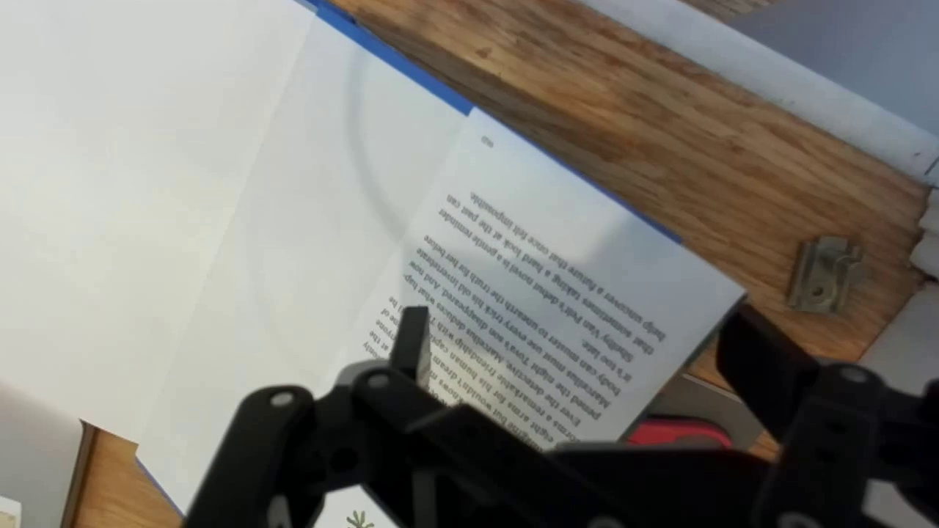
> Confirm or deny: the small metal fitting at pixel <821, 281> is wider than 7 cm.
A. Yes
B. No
B
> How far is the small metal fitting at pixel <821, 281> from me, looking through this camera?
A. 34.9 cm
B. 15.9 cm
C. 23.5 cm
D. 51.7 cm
C
